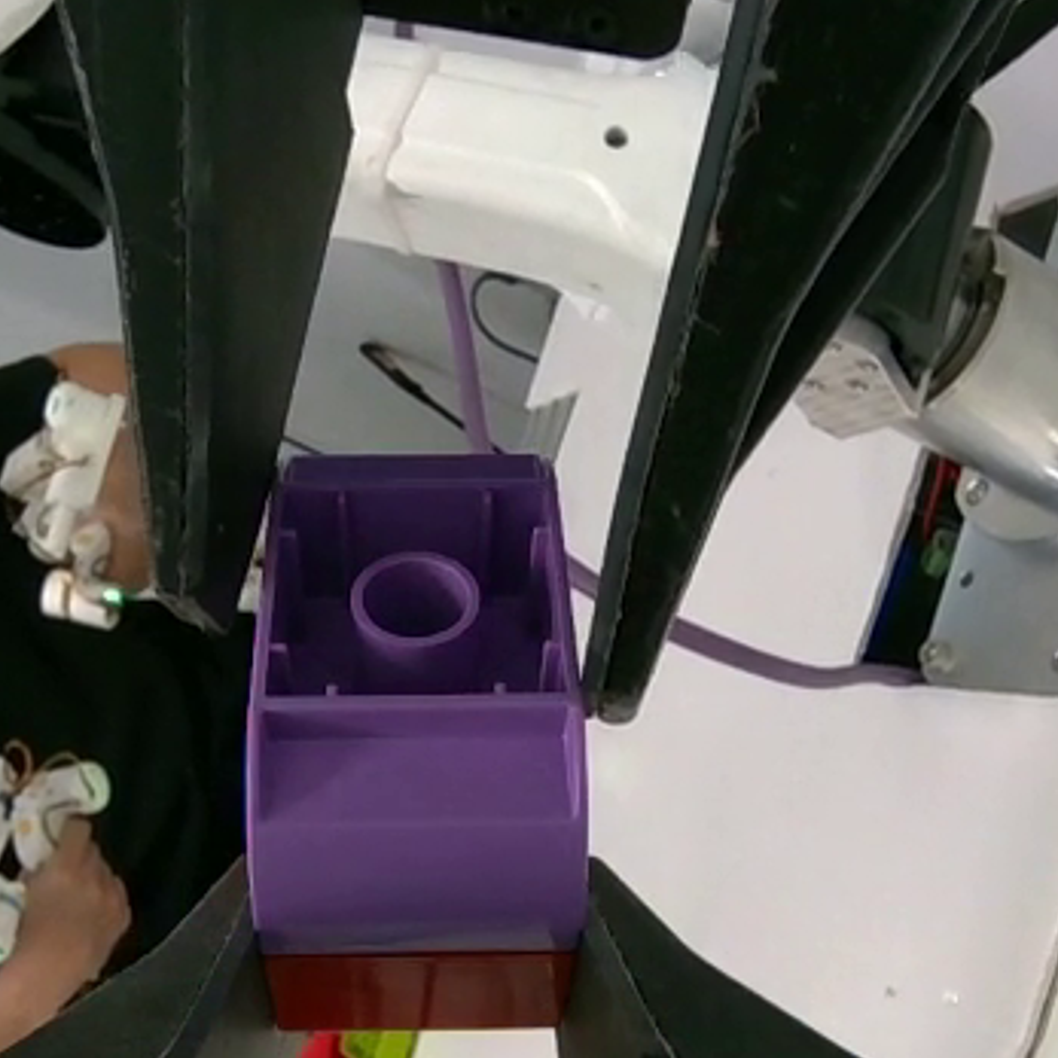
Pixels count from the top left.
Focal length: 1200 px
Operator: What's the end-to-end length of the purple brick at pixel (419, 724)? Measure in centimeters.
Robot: 5.4
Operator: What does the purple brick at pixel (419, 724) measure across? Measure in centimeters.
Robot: 3.1
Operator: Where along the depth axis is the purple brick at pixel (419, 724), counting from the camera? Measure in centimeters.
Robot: 11.5
